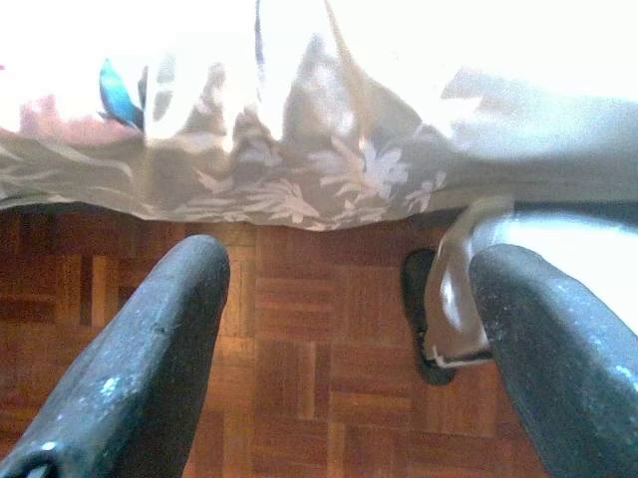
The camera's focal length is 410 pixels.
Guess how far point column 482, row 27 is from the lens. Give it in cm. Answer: The depth is 19.6 cm.
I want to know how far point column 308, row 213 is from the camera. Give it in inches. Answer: It's 14.8 in away.
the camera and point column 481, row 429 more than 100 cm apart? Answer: no
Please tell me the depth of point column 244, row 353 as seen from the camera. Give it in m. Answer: Roughly 0.712 m from the viewpoint.
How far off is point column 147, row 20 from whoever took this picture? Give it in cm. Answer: About 22.1 cm from the camera.
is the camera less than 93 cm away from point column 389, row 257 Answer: yes
